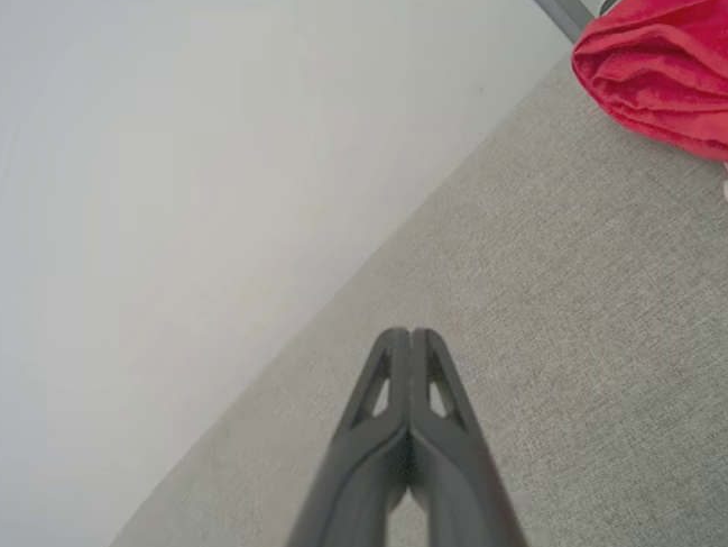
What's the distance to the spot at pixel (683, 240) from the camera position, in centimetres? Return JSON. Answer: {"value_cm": 19.2}
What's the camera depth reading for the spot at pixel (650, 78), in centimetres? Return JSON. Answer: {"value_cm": 20.9}
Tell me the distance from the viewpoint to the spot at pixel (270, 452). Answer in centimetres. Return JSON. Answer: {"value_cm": 37.7}
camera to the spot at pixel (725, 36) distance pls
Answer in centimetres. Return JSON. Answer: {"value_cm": 17.8}
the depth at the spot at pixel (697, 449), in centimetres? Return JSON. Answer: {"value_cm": 15.5}
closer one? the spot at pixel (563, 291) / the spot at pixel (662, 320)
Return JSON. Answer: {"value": "spot at pixel (662, 320)"}
